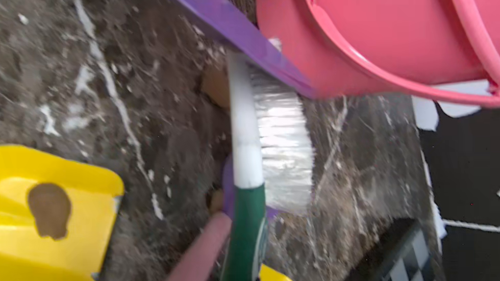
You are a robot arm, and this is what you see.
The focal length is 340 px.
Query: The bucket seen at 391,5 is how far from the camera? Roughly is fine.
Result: Roughly 9 inches.
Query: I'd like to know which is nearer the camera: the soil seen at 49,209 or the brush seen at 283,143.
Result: The brush.
